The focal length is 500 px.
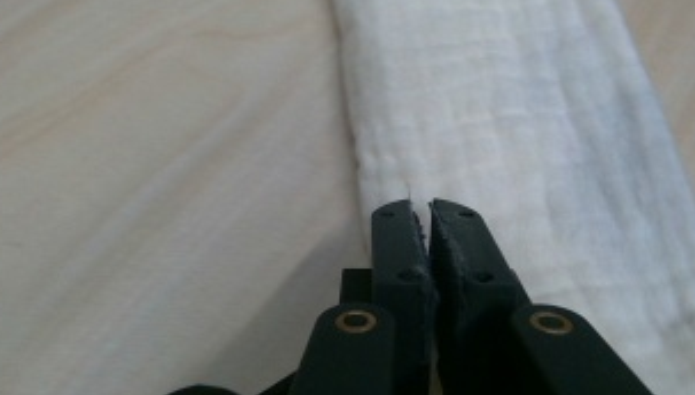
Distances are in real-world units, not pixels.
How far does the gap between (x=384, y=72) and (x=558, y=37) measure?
0.052 m

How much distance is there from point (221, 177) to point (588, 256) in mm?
86

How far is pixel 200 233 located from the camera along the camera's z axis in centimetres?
11.9

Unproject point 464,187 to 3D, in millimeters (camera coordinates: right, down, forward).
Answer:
(26, -2, 109)

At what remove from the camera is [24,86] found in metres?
0.133

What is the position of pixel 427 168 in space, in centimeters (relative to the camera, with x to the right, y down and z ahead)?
(1.8, -0.6, 11.0)

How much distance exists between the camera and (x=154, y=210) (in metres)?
0.121

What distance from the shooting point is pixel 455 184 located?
0.108m

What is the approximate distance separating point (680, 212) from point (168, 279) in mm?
117

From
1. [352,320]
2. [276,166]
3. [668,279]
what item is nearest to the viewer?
[352,320]

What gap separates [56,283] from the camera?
0.113m

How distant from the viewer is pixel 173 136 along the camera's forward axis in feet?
0.422

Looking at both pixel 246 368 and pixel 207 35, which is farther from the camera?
pixel 207 35

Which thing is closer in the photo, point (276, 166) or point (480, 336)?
point (480, 336)

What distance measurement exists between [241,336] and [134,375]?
0.91 inches

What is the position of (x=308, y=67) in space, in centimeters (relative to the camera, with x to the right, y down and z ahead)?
(-1.0, -3.6, 13.9)

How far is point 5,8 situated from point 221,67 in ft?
0.201

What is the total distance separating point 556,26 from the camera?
0.137 m

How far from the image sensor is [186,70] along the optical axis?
13.7cm

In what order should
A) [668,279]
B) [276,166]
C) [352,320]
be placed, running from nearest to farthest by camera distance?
[352,320]
[668,279]
[276,166]

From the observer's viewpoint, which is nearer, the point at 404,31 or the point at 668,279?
the point at 668,279

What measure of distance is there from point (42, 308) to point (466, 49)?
0.386 feet

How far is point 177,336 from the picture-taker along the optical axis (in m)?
0.110
